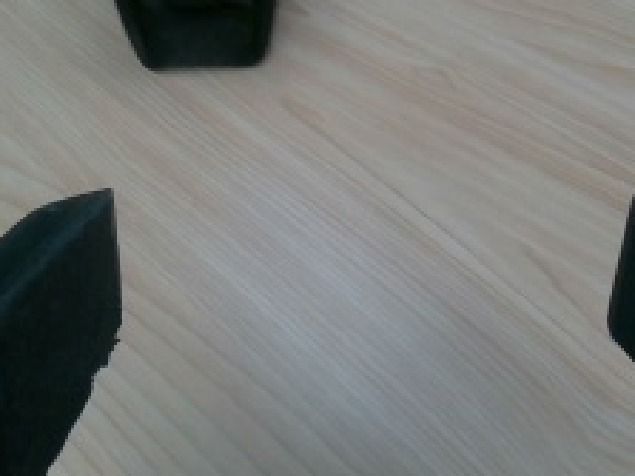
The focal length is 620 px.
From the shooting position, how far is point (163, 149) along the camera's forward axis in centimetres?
24.6

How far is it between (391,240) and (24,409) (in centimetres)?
16.6

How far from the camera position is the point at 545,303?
209mm

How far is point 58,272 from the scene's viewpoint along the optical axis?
75mm

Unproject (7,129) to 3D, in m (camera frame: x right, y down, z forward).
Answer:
(-0.129, -0.045, 0.251)

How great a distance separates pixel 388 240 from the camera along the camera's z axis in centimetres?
22.3

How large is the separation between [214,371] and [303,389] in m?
0.028

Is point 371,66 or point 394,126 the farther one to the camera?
point 371,66

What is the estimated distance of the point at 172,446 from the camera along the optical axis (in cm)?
17.9

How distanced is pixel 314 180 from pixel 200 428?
0.101 metres

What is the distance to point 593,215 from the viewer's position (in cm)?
23.2

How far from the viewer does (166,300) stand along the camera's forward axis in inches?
8.13

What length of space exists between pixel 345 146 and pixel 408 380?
0.100 meters

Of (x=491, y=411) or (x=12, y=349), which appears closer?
(x=12, y=349)

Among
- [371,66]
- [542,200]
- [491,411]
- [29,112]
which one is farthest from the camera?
[371,66]

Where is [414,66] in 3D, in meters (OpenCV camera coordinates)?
(0.044, -0.078, 0.280)

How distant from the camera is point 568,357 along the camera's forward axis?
0.198 m

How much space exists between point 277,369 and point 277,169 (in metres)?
0.083

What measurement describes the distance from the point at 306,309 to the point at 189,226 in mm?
54

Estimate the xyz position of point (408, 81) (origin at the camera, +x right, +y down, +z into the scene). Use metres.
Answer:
(0.041, -0.070, 0.275)

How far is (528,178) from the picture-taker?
24.2cm

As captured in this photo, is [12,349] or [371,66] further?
[371,66]

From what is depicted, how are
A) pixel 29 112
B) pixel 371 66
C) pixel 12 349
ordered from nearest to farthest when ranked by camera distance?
pixel 12 349, pixel 29 112, pixel 371 66
